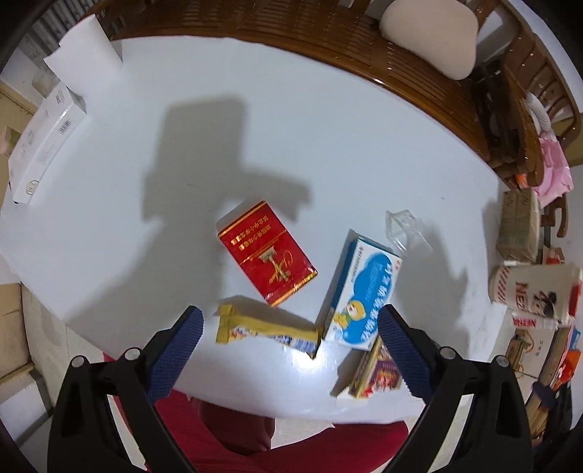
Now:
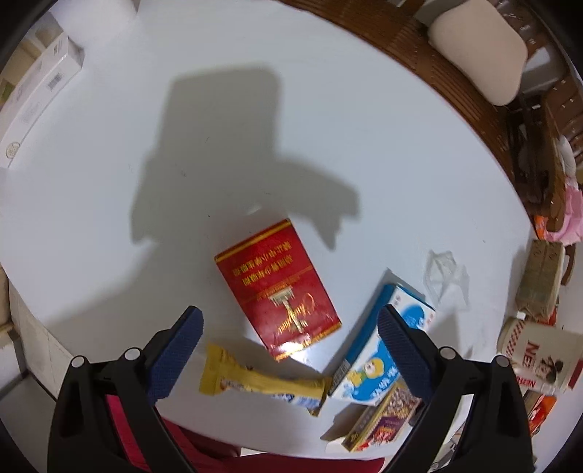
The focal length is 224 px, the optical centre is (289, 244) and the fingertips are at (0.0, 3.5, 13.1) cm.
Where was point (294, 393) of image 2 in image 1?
[292, 336]
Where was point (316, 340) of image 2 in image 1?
[299, 286]
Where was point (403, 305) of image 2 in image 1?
[368, 254]
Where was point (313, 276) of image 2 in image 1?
[288, 237]
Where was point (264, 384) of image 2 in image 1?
[265, 327]
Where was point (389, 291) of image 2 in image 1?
[354, 245]
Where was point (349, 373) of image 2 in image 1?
[334, 316]
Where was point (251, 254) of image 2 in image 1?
[242, 227]
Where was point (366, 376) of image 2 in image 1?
[350, 318]
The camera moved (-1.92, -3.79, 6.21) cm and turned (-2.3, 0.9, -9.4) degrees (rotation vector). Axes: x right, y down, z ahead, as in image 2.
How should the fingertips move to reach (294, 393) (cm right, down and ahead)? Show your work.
In image 1: (292, 336)
Lens distortion: too large to triangulate
Estimated depth ≈ 14.7 cm
Right of the camera ≈ 0.4 cm
Down from the camera ≈ 11.7 cm
Offset = (right, down, depth) - fingertips = (0.4, 11.7, 14.7) - (0.0, 3.5, 13.1) = (0.4, 8.2, 1.6) cm
Between the fingers? no
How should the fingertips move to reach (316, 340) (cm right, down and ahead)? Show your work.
In image 1: (299, 286)
Lens distortion: too large to triangulate
Estimated depth ≈ 15.5 cm
Right of the camera ≈ 2.0 cm
Down from the camera ≈ 7.1 cm
Offset = (right, down, depth) - fingertips = (2.0, 7.1, 15.5) - (0.0, 3.5, 13.1) = (2.0, 3.6, 2.4) cm
Between the fingers? no
